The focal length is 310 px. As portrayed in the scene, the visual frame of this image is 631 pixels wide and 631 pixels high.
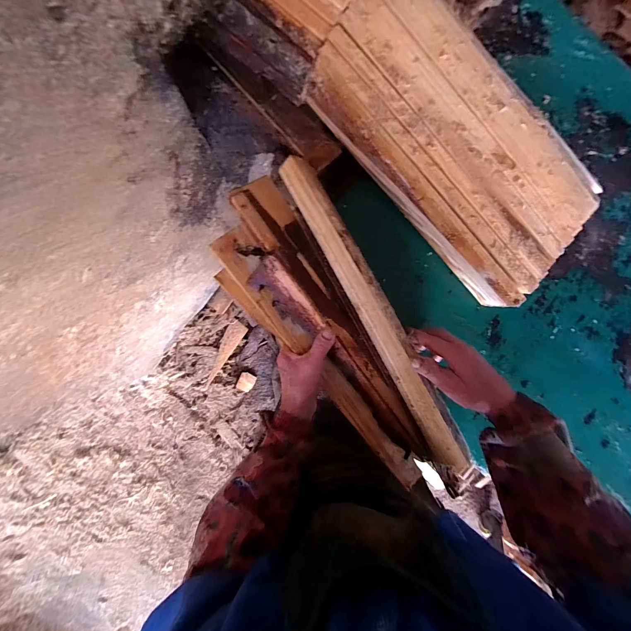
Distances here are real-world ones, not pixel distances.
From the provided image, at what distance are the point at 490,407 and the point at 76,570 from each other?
175.2 centimetres

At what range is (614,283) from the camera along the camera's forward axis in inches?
21.08

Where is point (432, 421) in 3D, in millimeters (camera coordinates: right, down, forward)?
(165, 149, 438)

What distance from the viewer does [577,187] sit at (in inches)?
17.68

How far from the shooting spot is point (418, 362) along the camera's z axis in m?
0.41

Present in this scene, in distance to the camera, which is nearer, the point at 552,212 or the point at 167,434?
the point at 552,212

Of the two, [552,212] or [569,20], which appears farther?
[569,20]

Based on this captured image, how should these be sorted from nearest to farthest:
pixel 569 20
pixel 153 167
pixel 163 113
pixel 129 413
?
pixel 163 113, pixel 153 167, pixel 569 20, pixel 129 413

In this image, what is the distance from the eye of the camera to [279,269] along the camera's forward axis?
1.355ft

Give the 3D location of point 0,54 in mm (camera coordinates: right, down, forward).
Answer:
(-243, -201, 240)

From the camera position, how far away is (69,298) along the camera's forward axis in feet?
1.67

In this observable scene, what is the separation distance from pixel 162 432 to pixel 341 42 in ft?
4.67

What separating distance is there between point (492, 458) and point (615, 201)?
494mm

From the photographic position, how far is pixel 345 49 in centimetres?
39.7

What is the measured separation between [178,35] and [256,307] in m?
0.33

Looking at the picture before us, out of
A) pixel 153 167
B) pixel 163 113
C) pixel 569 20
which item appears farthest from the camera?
pixel 569 20

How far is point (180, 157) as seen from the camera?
0.50 meters

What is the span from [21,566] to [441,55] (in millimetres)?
2077

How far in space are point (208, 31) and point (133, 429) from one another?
1.39m

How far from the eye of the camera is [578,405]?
0.53m

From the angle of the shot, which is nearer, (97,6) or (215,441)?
(97,6)

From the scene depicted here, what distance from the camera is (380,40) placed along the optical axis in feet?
1.31

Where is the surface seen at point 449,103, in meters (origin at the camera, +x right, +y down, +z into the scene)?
(0.179, -0.285, 0.417)
